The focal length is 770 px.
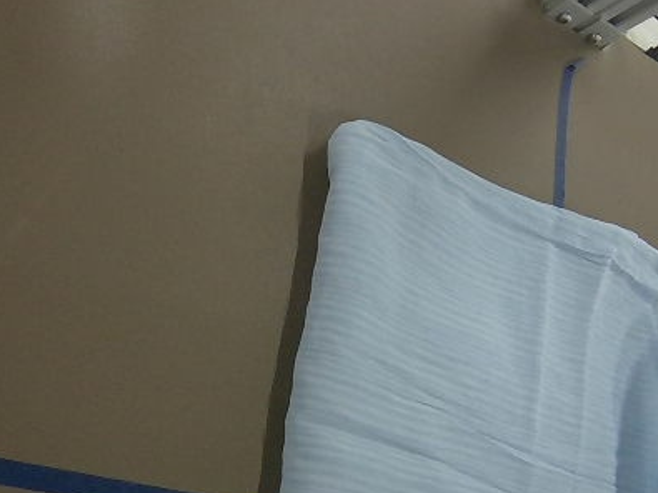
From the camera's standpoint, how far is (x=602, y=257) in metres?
0.535

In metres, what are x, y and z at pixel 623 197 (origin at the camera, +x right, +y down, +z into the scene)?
(0.214, -0.035, 0.570)

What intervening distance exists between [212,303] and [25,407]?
0.096 metres

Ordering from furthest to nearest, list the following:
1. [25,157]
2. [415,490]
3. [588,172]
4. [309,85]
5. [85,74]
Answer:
[588,172] > [309,85] > [415,490] > [85,74] > [25,157]

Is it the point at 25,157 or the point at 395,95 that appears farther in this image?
the point at 395,95

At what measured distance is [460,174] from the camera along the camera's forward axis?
48.1 centimetres

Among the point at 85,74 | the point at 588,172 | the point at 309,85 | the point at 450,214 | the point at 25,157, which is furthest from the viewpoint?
the point at 588,172

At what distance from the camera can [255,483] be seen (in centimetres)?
35.6

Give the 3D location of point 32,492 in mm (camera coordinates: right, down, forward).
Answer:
(-118, 98, 302)

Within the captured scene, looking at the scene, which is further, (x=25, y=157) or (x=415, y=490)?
(x=415, y=490)

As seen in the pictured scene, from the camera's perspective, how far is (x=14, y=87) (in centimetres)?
34.0

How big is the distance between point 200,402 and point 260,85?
0.171 metres

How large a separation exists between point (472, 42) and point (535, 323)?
189 millimetres

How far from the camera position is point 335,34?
17.91 inches

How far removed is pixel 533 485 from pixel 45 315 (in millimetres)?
287

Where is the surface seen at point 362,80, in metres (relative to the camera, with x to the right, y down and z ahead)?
(0.019, -0.097, 0.457)

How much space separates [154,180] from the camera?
1.203 feet

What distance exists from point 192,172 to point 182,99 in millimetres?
38

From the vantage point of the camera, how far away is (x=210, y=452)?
34.7 cm

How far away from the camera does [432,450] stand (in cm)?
40.9

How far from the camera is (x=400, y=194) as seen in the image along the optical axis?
0.449m

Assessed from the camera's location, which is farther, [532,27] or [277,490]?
[532,27]
